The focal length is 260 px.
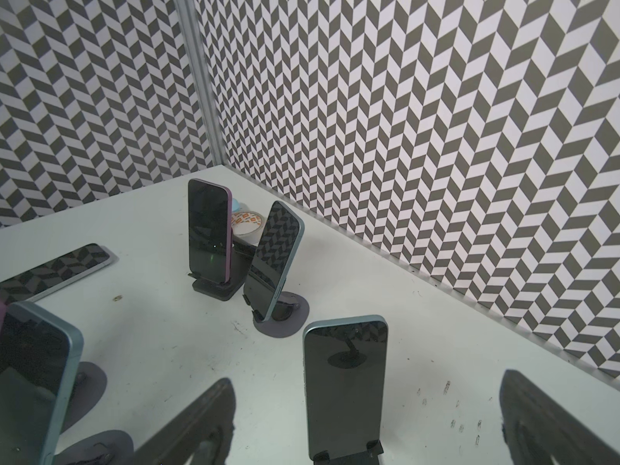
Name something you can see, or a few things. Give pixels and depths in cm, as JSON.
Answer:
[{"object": "scuffed white table", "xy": [162, 341], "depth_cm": 40.4}, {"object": "blue-edged phone", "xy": [346, 386], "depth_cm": 21.9}]

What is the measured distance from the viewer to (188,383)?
35.5 centimetres

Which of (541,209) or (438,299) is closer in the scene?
(541,209)

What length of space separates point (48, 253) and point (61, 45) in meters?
0.372

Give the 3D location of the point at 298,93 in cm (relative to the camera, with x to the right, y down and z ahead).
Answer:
(-1.7, -26.3, 54.4)

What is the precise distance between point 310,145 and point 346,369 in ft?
1.529

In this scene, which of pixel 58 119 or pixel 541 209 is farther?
pixel 58 119

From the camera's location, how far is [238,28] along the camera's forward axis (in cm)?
59.1

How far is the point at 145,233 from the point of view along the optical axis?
0.596 meters

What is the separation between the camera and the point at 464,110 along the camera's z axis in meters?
0.338

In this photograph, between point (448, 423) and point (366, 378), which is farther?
point (448, 423)

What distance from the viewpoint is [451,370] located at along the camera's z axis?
0.341m

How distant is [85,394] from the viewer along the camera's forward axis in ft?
1.166

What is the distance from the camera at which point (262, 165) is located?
0.738 m

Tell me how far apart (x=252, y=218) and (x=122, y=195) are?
33.2cm

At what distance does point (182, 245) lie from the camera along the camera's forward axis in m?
0.575

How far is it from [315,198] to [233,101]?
0.322 meters

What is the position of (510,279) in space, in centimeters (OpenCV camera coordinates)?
(32.5, 7.0, 36.6)
